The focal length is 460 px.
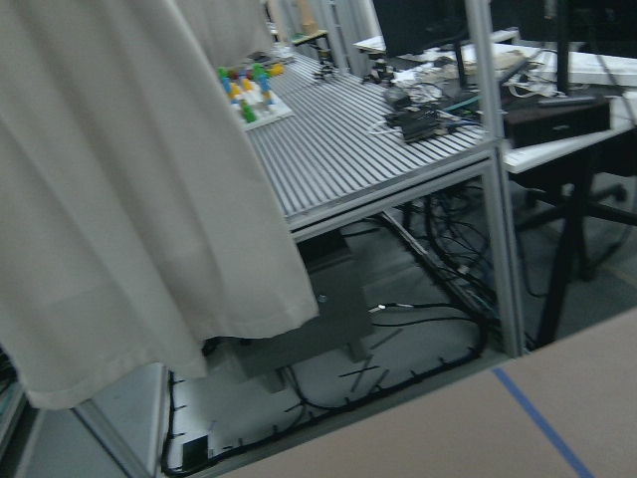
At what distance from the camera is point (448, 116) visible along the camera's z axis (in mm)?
1101

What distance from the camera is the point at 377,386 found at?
4.412 ft

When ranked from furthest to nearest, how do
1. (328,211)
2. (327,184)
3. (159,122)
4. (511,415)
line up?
(327,184), (328,211), (159,122), (511,415)

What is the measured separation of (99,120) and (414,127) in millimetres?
734

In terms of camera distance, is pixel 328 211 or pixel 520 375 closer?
pixel 520 375

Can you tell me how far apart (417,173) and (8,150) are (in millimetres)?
714

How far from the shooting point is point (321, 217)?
0.95 m

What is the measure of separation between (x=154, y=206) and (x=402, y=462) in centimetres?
46.3

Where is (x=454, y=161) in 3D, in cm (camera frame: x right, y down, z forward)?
(28.6, -16.6, 97.2)

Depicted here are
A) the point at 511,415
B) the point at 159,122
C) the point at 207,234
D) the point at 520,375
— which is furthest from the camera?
the point at 207,234

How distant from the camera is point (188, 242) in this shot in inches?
27.70

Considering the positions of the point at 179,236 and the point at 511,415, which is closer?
the point at 511,415

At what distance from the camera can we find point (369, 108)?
1.39 m

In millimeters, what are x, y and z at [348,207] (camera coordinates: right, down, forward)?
(63, -69, 959)

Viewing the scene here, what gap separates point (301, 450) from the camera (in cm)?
50.0

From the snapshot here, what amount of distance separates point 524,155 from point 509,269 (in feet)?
0.90

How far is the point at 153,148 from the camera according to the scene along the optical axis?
0.62 m

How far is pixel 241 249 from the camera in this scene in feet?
2.27

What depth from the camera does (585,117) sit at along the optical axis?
974 millimetres

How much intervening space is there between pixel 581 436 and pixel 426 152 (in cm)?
70.4

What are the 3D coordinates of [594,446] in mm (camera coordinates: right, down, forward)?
(244, 182, 406)

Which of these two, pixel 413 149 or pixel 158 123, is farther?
pixel 413 149

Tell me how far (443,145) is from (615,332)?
608 millimetres
